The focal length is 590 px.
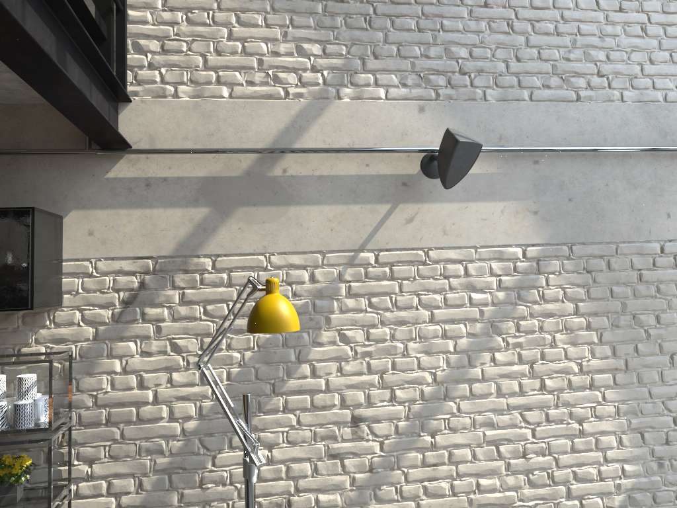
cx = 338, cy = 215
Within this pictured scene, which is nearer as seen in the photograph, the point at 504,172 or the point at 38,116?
the point at 38,116

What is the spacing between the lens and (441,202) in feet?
10.1

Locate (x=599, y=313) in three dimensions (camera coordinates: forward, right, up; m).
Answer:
(3.15, 1.40, -0.52)

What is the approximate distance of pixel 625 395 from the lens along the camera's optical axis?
10.2 feet

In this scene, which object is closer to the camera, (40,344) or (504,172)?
(40,344)

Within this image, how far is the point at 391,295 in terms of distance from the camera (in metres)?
2.99

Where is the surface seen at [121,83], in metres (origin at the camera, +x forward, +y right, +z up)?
(2.84, -1.05, 0.64)

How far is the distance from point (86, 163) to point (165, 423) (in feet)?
4.26

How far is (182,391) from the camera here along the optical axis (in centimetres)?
278

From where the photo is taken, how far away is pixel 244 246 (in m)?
2.90

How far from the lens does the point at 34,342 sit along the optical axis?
271 centimetres

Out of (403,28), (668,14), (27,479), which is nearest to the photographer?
(27,479)

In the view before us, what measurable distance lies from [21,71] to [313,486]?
221 centimetres

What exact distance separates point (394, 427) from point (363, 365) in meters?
0.35

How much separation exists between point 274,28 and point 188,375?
1792mm

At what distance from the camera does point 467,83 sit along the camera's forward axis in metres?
3.16

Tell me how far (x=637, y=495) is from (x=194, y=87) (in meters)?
3.12

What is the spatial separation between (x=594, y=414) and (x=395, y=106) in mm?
1934

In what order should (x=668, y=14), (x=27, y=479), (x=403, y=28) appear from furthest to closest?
1. (x=668, y=14)
2. (x=403, y=28)
3. (x=27, y=479)

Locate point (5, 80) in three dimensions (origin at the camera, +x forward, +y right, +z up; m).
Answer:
(2.48, -1.41, 0.57)

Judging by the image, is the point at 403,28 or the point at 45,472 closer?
the point at 45,472

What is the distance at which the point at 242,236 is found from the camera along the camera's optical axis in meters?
2.90

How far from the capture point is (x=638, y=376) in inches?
124
